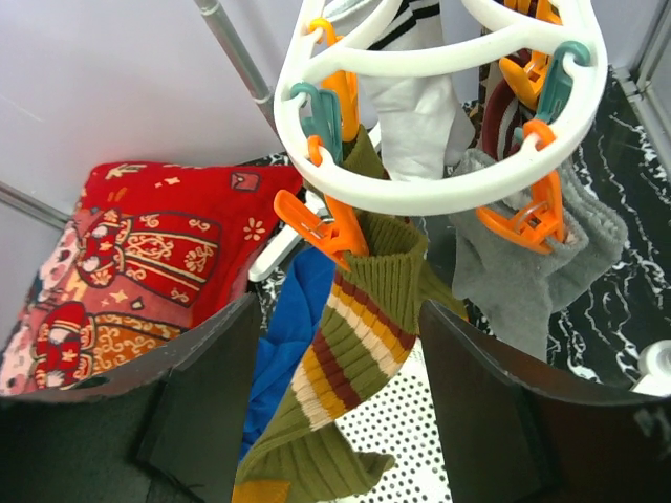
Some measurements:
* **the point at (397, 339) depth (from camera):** 8.7 inches.
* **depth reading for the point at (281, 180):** 28.1 inches.
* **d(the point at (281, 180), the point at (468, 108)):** 13.6 inches.
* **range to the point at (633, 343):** 19.7 inches.
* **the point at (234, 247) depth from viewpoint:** 26.9 inches.
